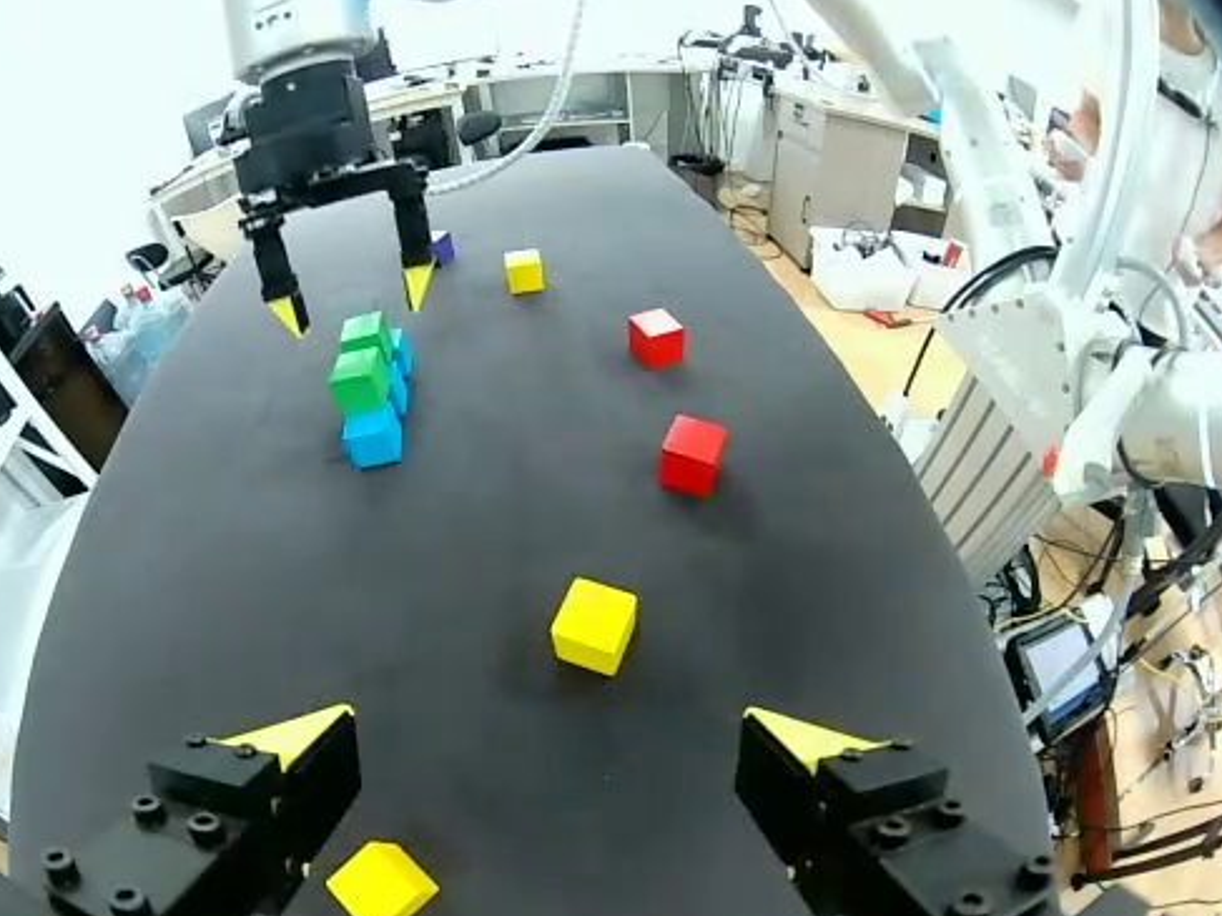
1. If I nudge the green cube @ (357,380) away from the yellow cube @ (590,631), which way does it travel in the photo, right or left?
left
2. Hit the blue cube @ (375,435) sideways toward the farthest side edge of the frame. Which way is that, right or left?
right
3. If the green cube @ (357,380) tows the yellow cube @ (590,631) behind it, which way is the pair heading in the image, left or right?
left
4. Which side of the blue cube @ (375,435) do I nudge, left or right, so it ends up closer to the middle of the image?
left
